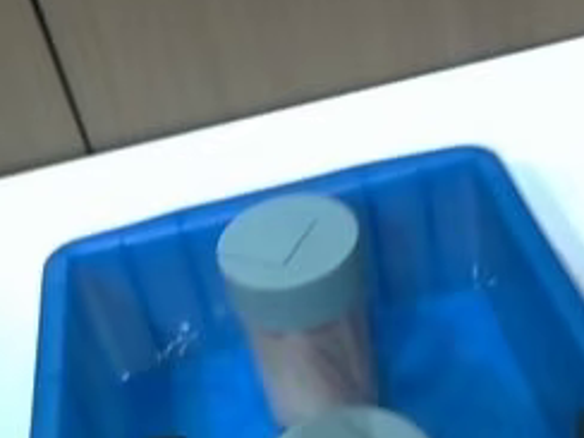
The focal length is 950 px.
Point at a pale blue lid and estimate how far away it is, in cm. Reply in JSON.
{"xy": [288, 254], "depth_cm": 31.0}
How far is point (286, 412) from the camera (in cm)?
34.0
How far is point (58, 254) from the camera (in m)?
0.349
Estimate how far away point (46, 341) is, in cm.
31.1
